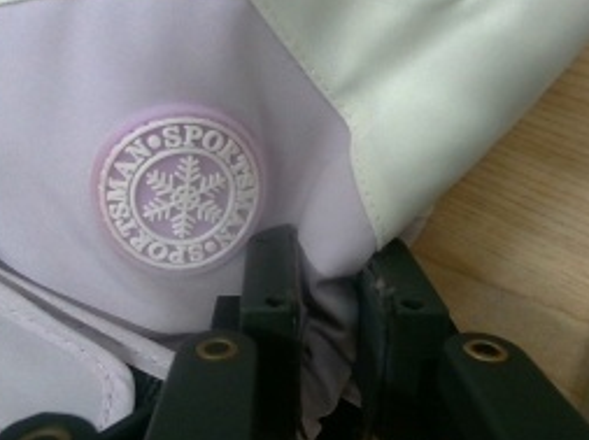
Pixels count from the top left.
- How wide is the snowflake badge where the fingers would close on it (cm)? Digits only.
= 2.8
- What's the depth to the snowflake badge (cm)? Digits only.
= 8.7
